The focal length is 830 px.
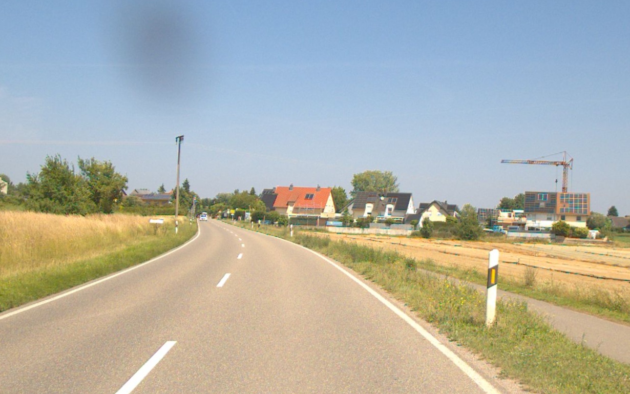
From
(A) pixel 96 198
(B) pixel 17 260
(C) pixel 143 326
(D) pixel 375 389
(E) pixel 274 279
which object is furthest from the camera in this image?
(A) pixel 96 198

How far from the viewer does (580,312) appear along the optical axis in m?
18.1

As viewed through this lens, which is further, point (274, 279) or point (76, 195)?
point (76, 195)

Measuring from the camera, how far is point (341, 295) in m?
16.1

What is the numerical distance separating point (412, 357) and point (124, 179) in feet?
227

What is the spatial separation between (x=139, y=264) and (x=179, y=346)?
17.4m

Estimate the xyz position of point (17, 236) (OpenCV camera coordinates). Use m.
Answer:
(-11.52, 1.47, 31.93)

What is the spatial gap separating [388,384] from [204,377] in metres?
1.78

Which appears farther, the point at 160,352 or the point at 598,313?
the point at 598,313

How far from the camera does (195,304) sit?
14.5 m

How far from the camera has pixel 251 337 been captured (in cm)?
1054

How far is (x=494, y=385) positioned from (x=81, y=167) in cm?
7352

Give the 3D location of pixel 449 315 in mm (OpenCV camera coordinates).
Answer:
(1923, 1610, 11762)

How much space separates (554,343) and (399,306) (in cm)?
402

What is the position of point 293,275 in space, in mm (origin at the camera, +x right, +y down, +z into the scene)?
(-575, 1966, 21645)

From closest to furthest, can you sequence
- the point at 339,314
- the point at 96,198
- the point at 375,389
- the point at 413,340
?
the point at 375,389
the point at 413,340
the point at 339,314
the point at 96,198

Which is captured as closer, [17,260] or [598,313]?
[598,313]

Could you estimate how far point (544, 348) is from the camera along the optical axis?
31.9 feet

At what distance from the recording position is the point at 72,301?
49.8ft

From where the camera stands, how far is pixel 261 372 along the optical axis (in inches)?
318

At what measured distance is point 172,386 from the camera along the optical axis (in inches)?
296

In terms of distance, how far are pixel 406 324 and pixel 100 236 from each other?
3121 centimetres

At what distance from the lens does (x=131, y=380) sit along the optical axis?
25.6ft
